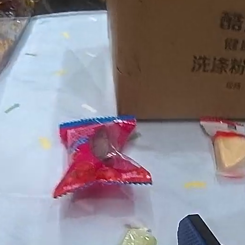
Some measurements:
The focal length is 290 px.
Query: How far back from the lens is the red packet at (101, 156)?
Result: Approximately 173 mm
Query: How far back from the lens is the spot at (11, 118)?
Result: Approximately 236 mm
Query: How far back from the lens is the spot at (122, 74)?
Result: Approximately 200 mm
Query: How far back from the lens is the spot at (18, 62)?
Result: Approximately 303 mm
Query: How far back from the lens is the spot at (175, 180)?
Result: Approximately 193 mm
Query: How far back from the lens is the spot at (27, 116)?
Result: Approximately 238 mm
